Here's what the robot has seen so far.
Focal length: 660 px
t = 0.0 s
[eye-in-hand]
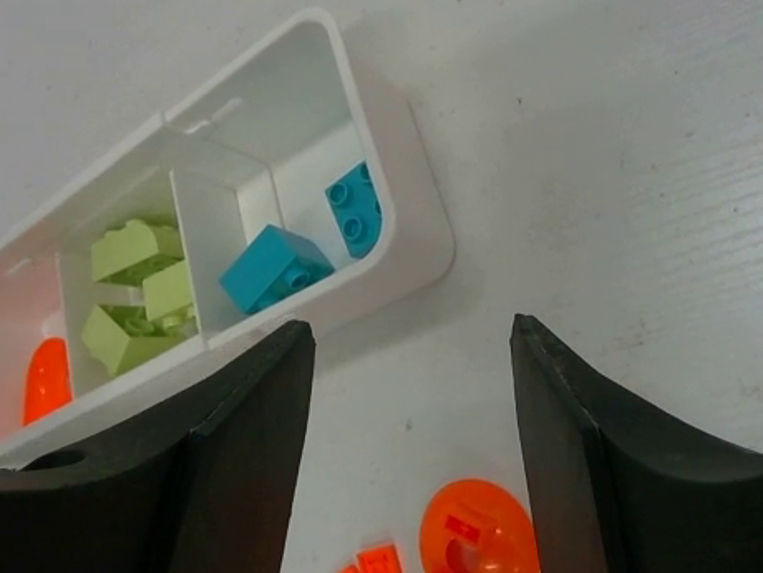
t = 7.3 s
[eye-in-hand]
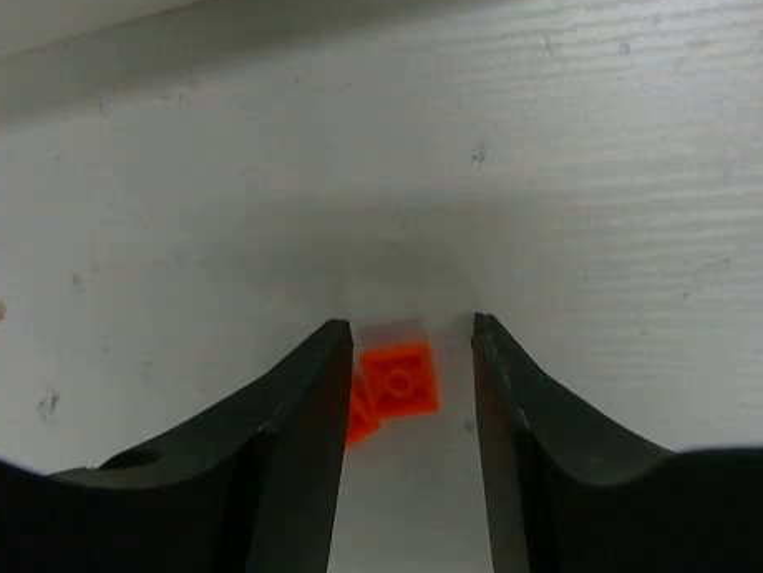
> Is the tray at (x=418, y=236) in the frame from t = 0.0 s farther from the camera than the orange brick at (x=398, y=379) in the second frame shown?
Yes.
